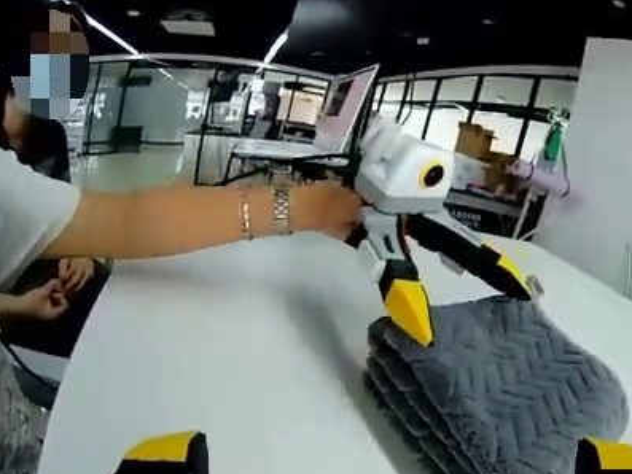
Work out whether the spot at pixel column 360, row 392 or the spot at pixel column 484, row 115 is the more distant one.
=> The spot at pixel column 484, row 115
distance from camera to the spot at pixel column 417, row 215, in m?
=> 0.31m
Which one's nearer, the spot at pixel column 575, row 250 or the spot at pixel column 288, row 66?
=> The spot at pixel column 575, row 250
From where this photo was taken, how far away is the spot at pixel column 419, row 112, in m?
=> 5.06m
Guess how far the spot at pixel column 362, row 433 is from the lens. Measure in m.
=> 0.21m
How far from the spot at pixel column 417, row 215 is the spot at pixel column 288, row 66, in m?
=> 6.27m
